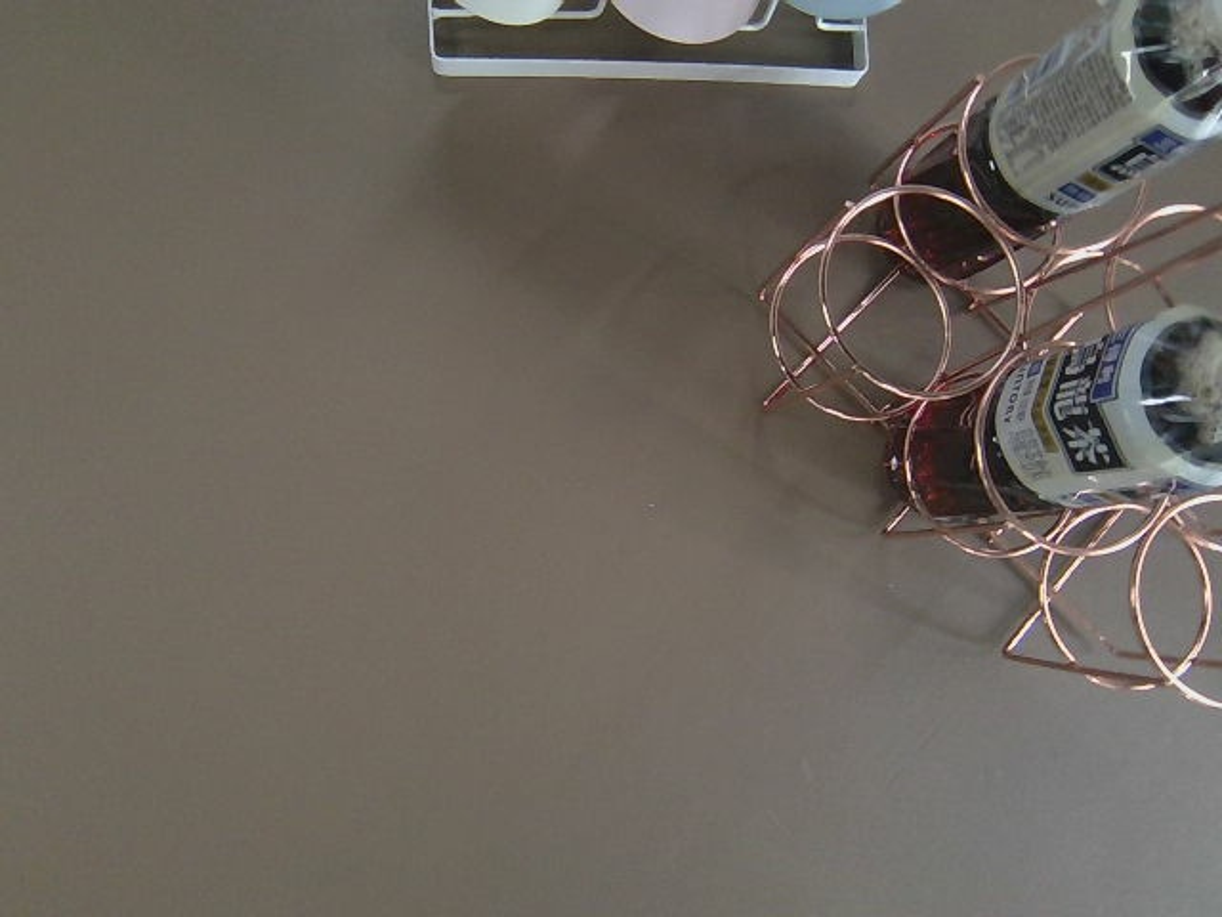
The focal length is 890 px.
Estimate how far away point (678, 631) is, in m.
0.42
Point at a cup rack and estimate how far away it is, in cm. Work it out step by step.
Location: (795, 48)
Opposite edges: (429, 33), (868, 45)
Apparent size = √((868 − 429)² + (45 − 33)²) = 439 px
Physical size ≈ 22.3 cm
Depth = focal length × physical size / apparent size = 890 × 22.3 / 439 = 45.2 cm
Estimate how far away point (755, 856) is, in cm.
41.3
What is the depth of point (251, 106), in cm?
42.5
